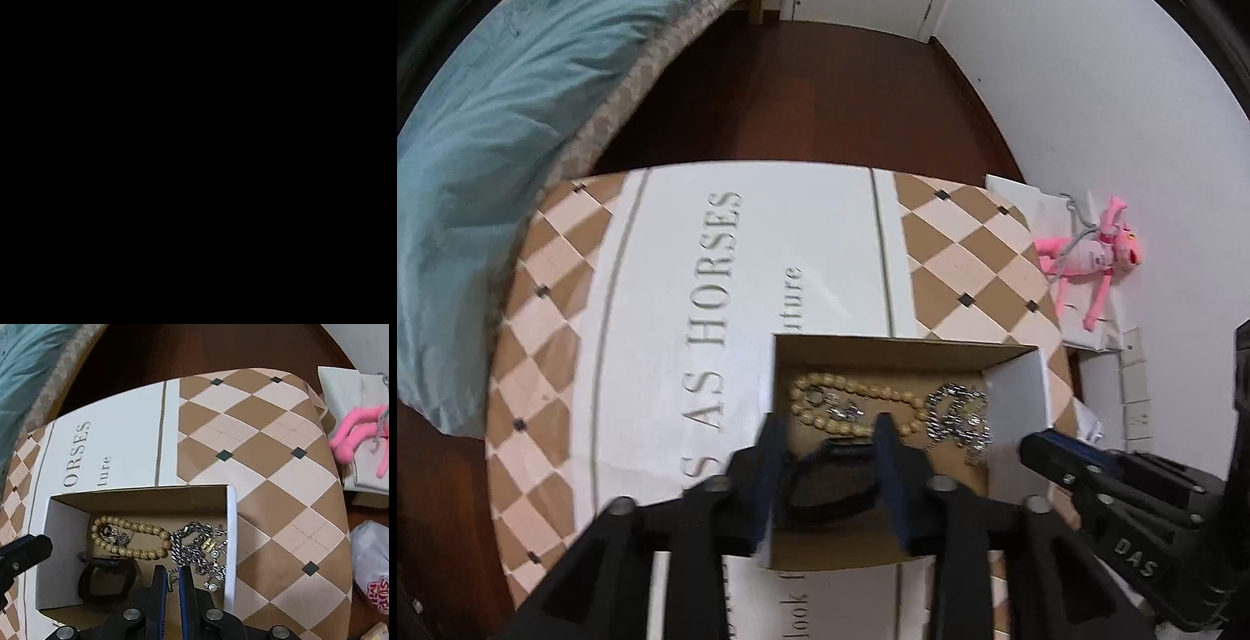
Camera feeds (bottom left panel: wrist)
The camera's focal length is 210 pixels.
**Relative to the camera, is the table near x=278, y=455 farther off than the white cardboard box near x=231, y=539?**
yes

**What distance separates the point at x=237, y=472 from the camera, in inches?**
8.6in

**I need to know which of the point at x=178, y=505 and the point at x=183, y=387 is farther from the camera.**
the point at x=183, y=387

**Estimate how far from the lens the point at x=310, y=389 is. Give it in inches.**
10.9in

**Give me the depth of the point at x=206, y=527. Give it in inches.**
7.9in

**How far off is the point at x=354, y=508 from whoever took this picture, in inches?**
21.7in

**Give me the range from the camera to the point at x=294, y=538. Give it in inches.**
7.2in

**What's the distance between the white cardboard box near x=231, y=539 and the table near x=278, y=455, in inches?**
5.1in

